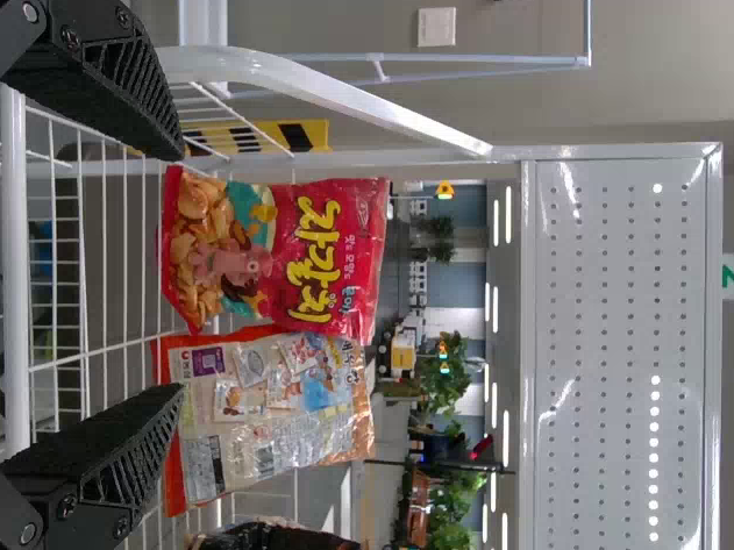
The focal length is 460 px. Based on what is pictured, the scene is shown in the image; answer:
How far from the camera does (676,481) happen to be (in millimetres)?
459

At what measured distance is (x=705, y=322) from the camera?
452mm

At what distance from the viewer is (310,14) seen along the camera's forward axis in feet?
5.007

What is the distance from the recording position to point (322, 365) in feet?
1.566

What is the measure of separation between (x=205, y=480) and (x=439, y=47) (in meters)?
1.438

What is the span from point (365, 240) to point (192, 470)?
0.272 metres

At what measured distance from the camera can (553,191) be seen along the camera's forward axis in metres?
0.467

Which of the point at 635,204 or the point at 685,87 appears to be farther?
the point at 685,87

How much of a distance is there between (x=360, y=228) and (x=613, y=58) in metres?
1.333

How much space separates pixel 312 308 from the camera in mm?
439

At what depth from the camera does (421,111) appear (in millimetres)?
1477

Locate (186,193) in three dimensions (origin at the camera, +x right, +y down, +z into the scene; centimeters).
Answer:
(-16.7, -7.6, 42.0)

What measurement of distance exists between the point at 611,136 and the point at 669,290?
47.13 inches

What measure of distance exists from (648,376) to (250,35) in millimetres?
1605

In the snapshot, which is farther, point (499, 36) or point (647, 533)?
point (499, 36)

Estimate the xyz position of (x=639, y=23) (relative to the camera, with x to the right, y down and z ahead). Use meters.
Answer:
(0.815, -0.753, 1.351)

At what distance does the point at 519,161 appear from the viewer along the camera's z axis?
18.56 inches

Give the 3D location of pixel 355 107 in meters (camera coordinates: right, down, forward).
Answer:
(-0.008, -0.117, 0.317)

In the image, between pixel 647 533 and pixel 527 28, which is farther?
pixel 527 28

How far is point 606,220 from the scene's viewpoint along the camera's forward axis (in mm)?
460

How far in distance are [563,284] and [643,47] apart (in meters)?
1.287
